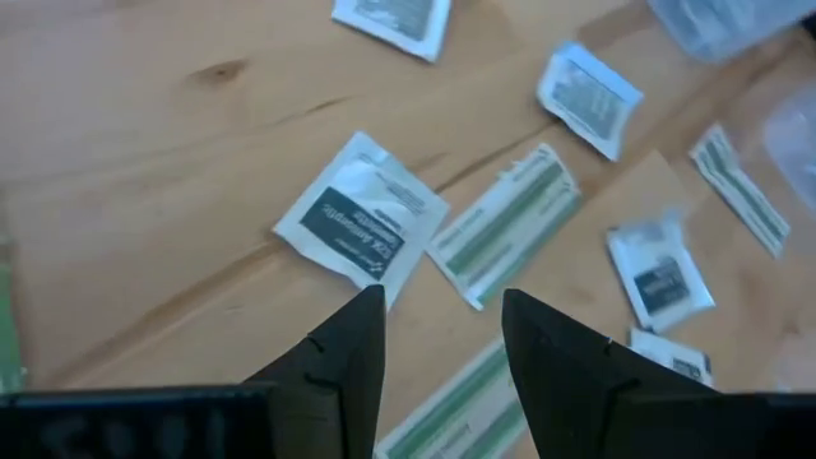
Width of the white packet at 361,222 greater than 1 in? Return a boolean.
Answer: true
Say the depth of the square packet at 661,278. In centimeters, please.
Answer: 21.2 cm
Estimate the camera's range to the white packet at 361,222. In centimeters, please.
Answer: 16.1 cm
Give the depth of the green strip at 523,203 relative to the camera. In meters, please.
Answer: 0.193 m
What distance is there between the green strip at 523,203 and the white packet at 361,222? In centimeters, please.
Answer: 7.9 cm
